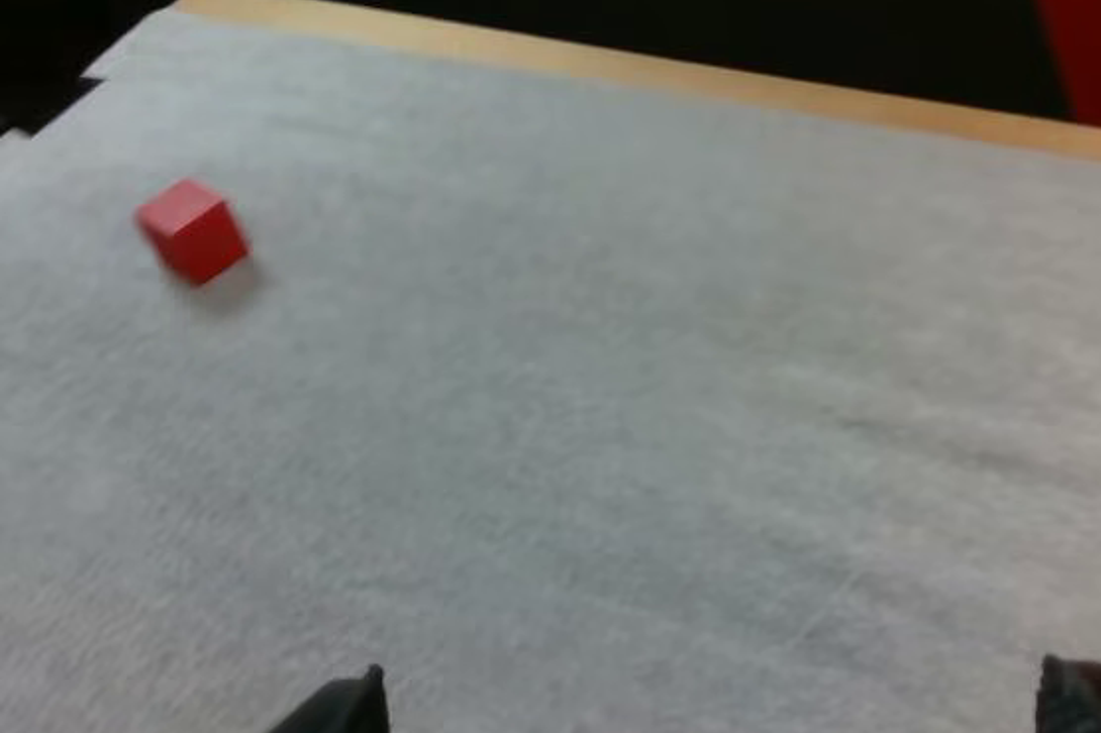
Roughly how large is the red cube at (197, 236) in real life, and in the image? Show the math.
Actual size ~ 5.5 cm
Endpoints: (166, 189), (221, 271)
Size in the image = sqrt((221 - 166)**2 + (271 - 189)**2) = 99 px
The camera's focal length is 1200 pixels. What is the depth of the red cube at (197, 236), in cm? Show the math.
Distance from the camera = focal length * actual size / size in the image = 1200 * 5.5 / 99 = 66.7 cm
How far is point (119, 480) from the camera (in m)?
0.600
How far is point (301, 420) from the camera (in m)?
0.613
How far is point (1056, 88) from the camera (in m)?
1.000
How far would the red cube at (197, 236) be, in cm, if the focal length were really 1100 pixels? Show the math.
Distance from the camera = focal length * actual size / size in the image = 1100 * 5.5 / 99 = 61.1 cm
